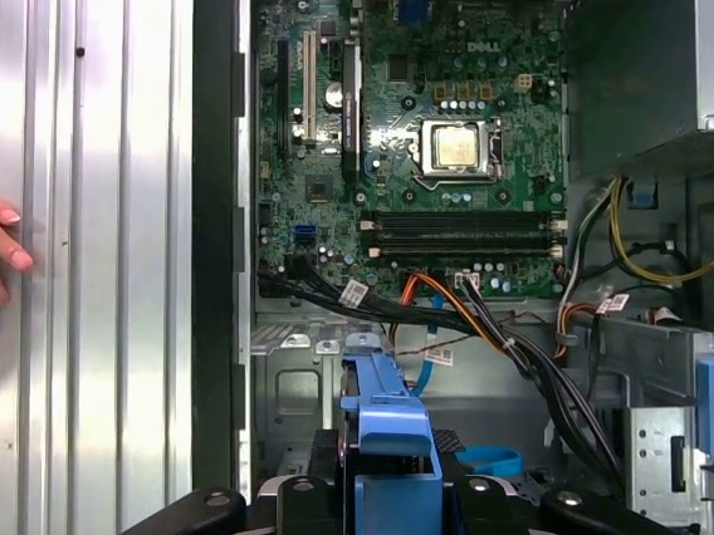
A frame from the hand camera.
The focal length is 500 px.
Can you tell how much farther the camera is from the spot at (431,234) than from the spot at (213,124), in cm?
~15.5 centimetres

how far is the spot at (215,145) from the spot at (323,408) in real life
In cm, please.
~24.8 centimetres

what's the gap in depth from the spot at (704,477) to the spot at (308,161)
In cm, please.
~14.3 centimetres

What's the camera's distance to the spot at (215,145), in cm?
~23.8 centimetres

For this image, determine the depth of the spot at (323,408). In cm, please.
~40.9 centimetres

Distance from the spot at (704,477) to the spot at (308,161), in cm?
~32.4 centimetres

